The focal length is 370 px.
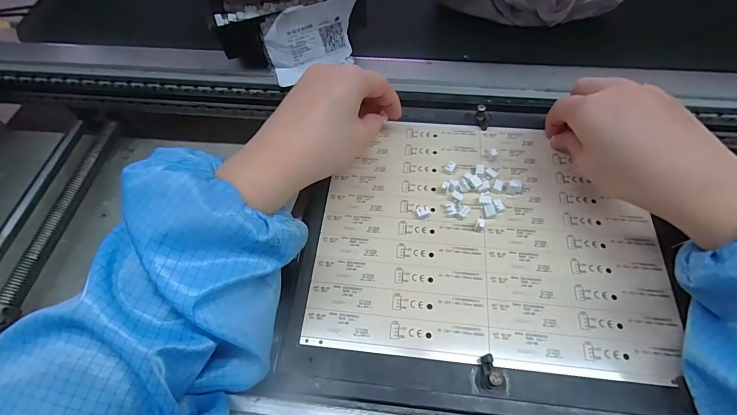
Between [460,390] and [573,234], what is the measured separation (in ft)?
0.488

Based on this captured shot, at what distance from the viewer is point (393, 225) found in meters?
0.303

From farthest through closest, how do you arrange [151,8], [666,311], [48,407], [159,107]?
[151,8] > [159,107] > [666,311] > [48,407]

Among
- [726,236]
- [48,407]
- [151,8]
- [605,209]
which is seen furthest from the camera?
[151,8]

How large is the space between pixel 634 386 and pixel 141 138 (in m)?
0.580

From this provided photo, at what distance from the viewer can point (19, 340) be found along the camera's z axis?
0.184m

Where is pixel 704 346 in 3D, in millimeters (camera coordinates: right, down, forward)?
(198, 82, 220)

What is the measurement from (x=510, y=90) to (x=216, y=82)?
30.0 cm

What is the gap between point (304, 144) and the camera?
237 mm

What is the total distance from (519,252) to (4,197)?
1.989 feet

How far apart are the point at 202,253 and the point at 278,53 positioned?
0.784ft

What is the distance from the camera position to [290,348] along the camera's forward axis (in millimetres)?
260

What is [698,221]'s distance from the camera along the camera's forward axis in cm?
21.8

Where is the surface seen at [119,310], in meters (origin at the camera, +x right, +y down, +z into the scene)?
(-0.124, 0.051, 0.186)

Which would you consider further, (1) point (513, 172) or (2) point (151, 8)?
(2) point (151, 8)

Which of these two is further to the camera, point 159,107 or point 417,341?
point 159,107

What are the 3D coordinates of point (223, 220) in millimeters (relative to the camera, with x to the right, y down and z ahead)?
(-75, 7, 192)

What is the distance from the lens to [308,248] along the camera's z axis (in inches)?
11.63

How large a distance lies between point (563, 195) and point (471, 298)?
12.2 cm

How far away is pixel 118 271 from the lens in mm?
201

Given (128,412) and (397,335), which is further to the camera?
(397,335)

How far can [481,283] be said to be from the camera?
277 mm

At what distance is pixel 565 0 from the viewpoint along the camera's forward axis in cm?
38.6
